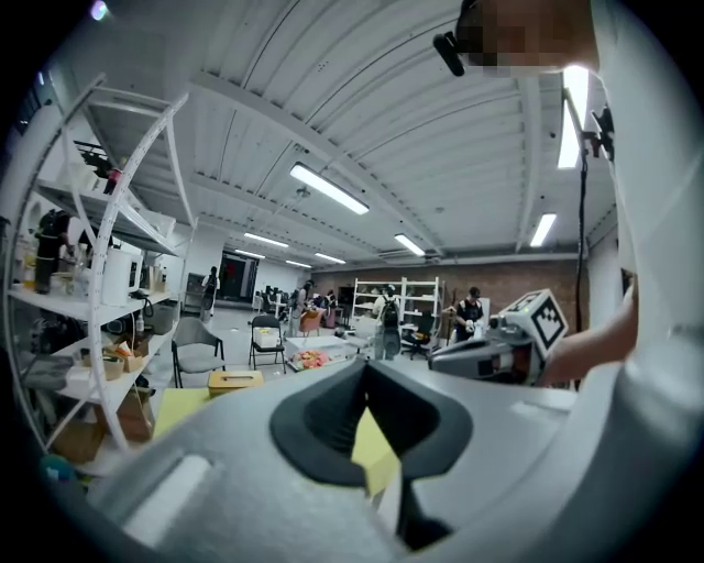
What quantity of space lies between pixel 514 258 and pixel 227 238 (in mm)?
8071

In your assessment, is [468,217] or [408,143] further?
[468,217]

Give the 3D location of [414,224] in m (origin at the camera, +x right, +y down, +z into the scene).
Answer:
(1.000, -1.020, 2.986)

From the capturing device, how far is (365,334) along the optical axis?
10.918ft

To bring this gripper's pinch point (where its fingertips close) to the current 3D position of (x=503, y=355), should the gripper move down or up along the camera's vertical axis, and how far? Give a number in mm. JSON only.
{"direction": "down", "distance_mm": 48}

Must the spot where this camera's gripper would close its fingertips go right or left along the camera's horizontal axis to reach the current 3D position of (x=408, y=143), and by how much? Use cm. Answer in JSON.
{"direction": "right", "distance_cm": 51.3}

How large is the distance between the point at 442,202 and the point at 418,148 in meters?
1.170

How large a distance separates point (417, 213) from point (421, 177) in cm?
96.7

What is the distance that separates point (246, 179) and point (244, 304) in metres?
4.153

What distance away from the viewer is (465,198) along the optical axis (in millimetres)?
2214

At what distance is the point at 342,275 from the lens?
5.854m

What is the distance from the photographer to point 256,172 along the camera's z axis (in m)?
2.068

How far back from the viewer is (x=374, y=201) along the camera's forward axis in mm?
2751

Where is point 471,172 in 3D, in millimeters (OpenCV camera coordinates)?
(1411, -1371, 1685)

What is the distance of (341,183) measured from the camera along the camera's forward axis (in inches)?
92.18

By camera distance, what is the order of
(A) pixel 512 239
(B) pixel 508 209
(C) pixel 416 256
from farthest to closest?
1. (C) pixel 416 256
2. (A) pixel 512 239
3. (B) pixel 508 209

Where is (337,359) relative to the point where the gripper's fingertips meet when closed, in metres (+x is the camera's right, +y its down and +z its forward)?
(-0.434, 1.376, 2.648)

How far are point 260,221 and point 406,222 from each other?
3.693 meters

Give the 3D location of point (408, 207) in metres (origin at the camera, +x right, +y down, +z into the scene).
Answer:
(0.839, -1.267, 2.754)

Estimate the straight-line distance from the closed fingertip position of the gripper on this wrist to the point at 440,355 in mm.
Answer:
143

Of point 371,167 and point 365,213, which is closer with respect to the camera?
point 371,167

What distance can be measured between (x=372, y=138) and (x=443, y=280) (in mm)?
4104

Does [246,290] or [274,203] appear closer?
[274,203]

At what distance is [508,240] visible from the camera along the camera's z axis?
314.1cm

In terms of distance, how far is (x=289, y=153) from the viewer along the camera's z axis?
174.3 cm

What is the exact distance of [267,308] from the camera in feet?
15.706

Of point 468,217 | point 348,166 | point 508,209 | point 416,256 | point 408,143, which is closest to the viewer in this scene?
point 408,143
